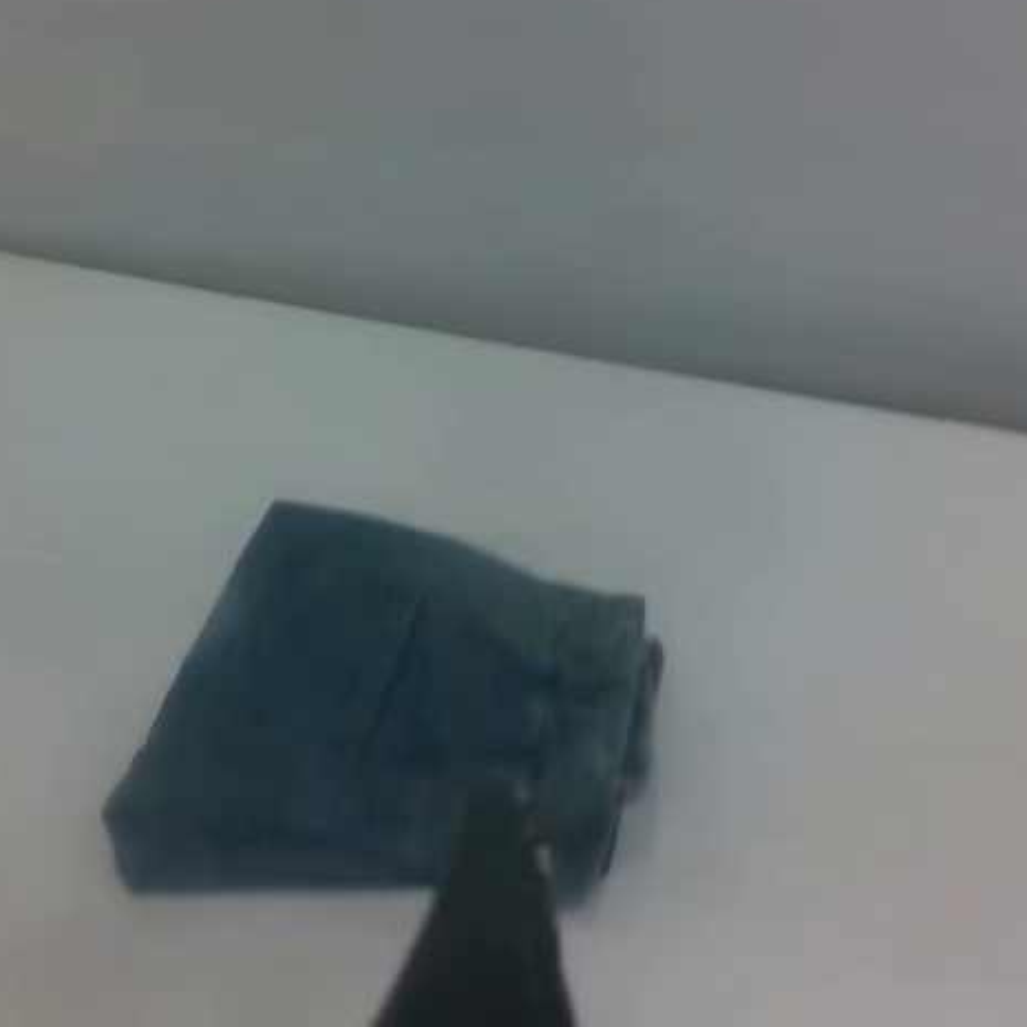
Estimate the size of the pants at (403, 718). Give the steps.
Actual size ≈ 25.6 cm
Edges: (168, 693), (651, 746)
Size in the image = √((651 - 168)² + (746 - 693)²) = 486 px
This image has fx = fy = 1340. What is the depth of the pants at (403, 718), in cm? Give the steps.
Depth = focal length · actual size / size in the image = 1340 · 25.6 / 486 = 70.6 cm
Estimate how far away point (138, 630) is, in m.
0.79
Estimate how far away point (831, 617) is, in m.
0.75
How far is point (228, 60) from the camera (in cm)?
90.5
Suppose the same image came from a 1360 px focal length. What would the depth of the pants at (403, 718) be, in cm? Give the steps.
Depth = focal length · actual size / size in the image = 1360 · 25.6 / 486 = 71.6 cm
